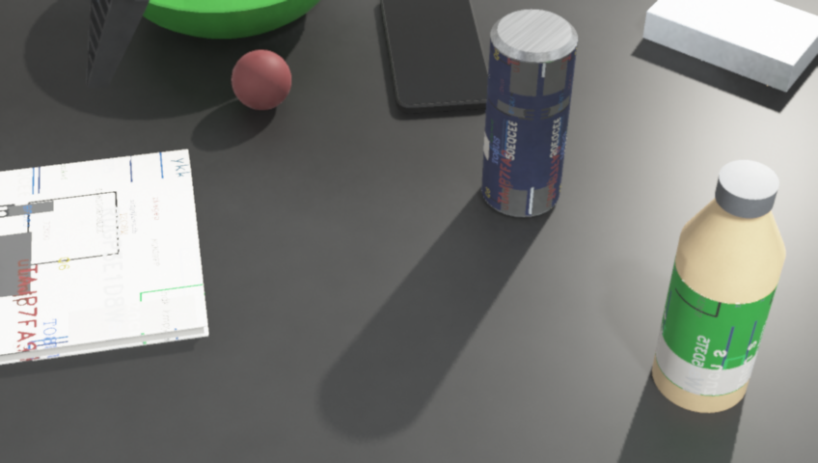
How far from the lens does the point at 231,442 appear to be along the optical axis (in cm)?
71.8

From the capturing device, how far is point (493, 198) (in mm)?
846

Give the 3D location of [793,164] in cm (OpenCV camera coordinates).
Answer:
(26.8, -4.7, 89.1)

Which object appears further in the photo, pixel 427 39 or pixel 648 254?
pixel 427 39

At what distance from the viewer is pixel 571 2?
103.4 centimetres

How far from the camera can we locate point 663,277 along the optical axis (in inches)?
31.95

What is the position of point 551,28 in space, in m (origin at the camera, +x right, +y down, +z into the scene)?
(0.086, -0.123, 0.776)

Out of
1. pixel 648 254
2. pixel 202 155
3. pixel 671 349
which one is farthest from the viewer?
pixel 202 155

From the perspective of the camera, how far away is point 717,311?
2.218ft

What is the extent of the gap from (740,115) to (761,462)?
31.0cm

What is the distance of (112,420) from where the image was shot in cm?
72.8

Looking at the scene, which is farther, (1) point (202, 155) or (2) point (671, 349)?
(1) point (202, 155)

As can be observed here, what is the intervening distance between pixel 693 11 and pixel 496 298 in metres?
0.324

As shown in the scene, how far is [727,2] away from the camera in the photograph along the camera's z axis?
99.0 cm

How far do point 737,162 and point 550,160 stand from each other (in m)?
0.179

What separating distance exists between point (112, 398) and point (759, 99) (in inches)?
20.22

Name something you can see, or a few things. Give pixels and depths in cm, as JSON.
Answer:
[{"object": "can", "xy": [528, 111], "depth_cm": 78.4}]

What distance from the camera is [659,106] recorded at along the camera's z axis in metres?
0.937
